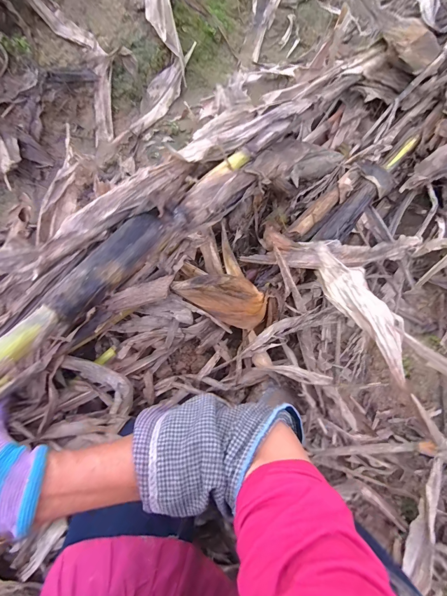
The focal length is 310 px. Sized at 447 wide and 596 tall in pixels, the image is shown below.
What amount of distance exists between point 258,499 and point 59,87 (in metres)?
1.060

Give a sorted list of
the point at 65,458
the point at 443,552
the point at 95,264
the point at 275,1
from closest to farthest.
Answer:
1. the point at 65,458
2. the point at 95,264
3. the point at 443,552
4. the point at 275,1

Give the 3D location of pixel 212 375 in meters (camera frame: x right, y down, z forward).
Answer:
(-0.021, 0.150, 0.595)

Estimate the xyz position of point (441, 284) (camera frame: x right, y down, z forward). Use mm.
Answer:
(481, -30, 673)

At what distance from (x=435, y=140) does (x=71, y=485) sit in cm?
83.3

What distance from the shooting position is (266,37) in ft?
3.198

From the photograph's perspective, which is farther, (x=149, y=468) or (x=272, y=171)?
(x=272, y=171)

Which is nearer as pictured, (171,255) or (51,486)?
(51,486)

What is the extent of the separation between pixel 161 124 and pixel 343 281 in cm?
87.3

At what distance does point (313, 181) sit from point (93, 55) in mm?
725

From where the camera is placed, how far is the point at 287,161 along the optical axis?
55.2cm

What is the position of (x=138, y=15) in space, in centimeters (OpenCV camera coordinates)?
(-23.9, -79.4, 85.8)

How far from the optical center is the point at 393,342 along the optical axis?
263 millimetres

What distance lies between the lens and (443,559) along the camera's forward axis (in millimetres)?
526

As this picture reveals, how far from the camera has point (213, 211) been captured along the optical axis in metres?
0.404

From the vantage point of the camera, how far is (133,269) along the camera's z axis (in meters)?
0.344

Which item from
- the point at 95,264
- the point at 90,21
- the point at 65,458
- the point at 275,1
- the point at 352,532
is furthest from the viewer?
the point at 275,1

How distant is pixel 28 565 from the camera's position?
0.579 m

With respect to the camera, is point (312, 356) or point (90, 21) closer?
point (312, 356)

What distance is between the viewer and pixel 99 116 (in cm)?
88.3

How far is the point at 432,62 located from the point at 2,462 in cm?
96.0

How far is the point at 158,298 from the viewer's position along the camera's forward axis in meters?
0.531

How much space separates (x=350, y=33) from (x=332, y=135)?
597 mm
